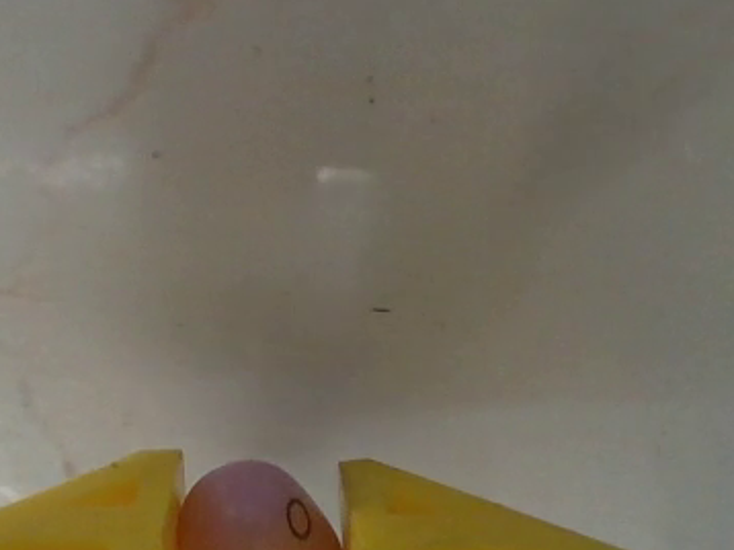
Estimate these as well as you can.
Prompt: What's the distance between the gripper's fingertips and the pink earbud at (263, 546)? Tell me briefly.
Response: Distance from the claw tips to the pink earbud at (263, 546) is estimated at 0.7 cm.

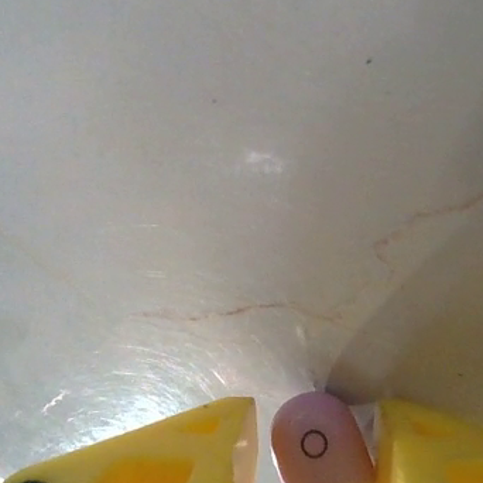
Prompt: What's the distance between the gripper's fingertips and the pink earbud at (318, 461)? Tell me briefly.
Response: Distance from the claw tips to the pink earbud at (318, 461) is estimated at 0.6 cm.

